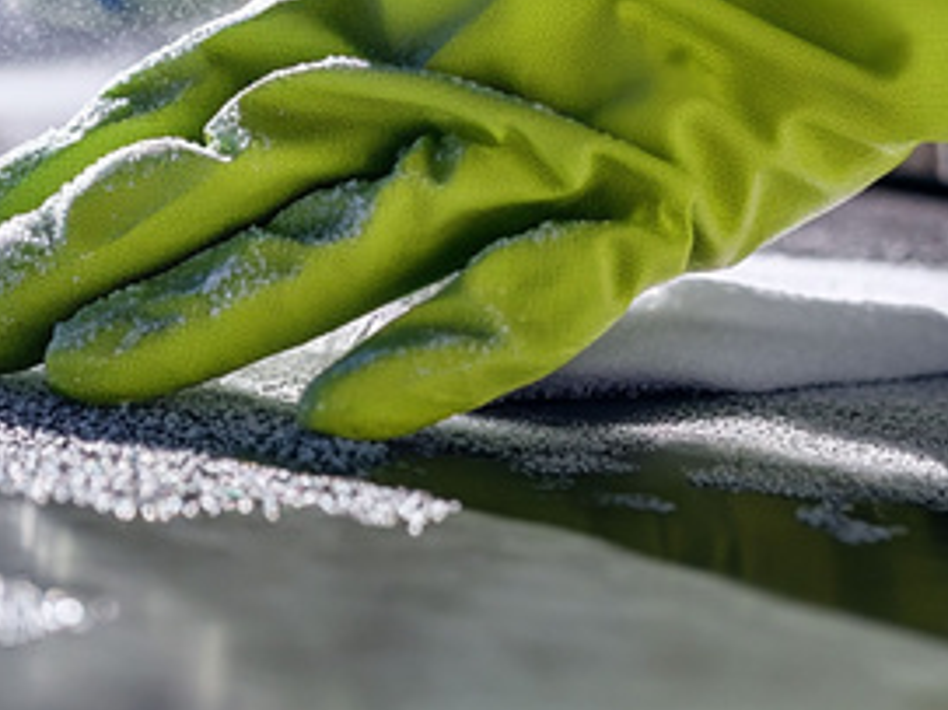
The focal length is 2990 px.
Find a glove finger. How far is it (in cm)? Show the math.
Position in the image: (292, 278)
Edges: (54, 379), (540, 183)
Apparent size = √((540 − 54)² + (379 − 183)²) = 524 px
Real size ≈ 11.0 cm
Distance = focal length × real size ÷ apparent size = 2990 × 11.0 ÷ 524 = 62.8 cm
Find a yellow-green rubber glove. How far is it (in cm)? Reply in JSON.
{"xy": [578, 57], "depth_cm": 64.0}
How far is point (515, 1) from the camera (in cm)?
63.8
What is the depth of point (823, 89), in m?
0.628
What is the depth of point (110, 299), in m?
0.643
